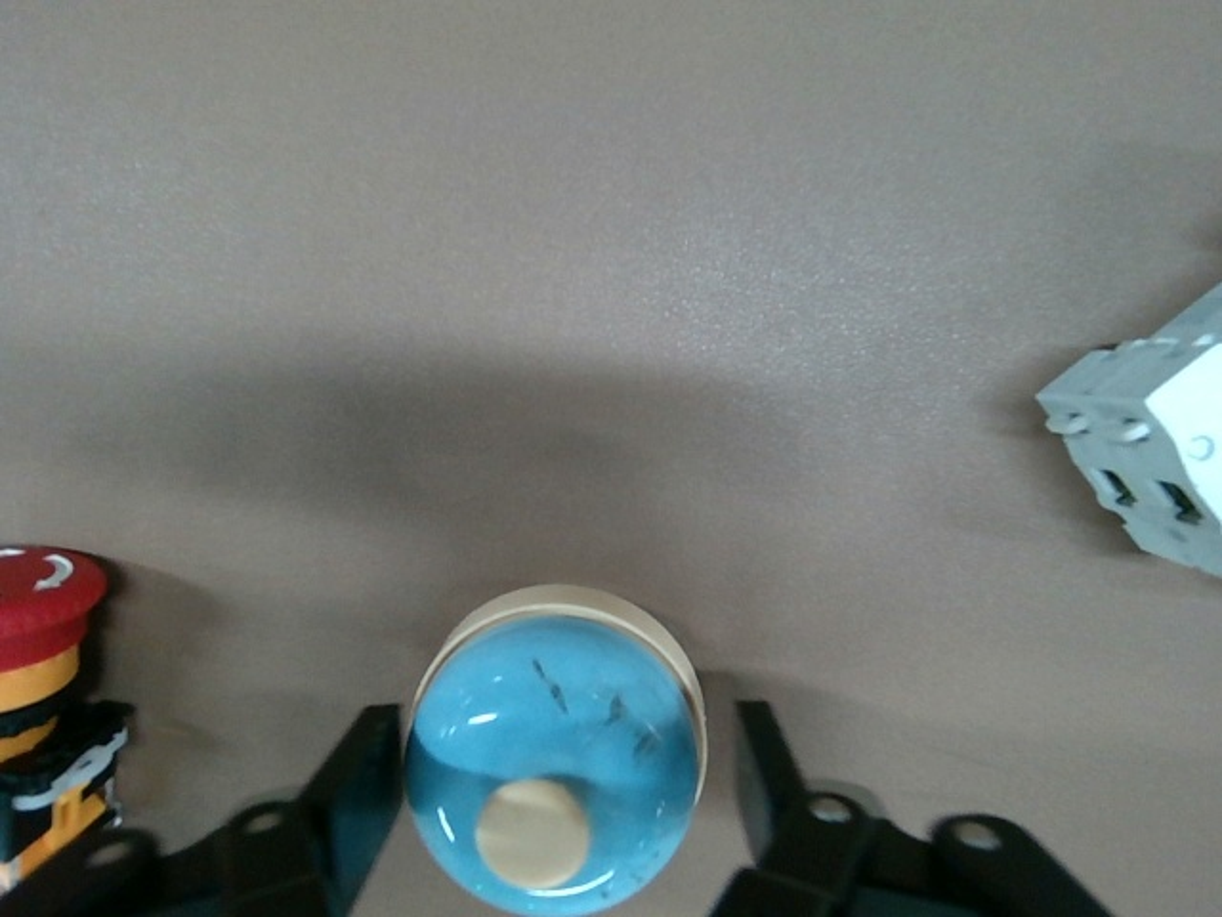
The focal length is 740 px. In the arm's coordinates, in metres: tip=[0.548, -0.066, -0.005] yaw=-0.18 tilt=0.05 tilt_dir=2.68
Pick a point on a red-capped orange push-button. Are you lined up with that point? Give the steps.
Red-capped orange push-button: pixel (52, 587)
Spot straight below the gripper: (566, 730)
Offset right in the image ≈ -0.102 m
Offset up in the image ≈ 0.037 m
Image right, in the arm's axes = (cos(yaw), sin(yaw)) = (cos(-0.18), sin(-0.18)) = (0.984, -0.179)
Image up, in the arm's axes = (-sin(yaw), cos(yaw)) = (0.179, 0.984)
Move = offset right × image right + offset up × image up = -0.102 × (0.984, -0.179) + 0.037 × (0.179, 0.984) = (-0.094, 0.055) m
Target = tip + move = (0.548, -0.066) + (-0.094, 0.055) = (0.454, -0.011) m
Distance to move = √((-0.094)² + 0.055²) = 0.109 m
Lined up (within 0.02 m)? 0.109 ≥ 0.02, so no
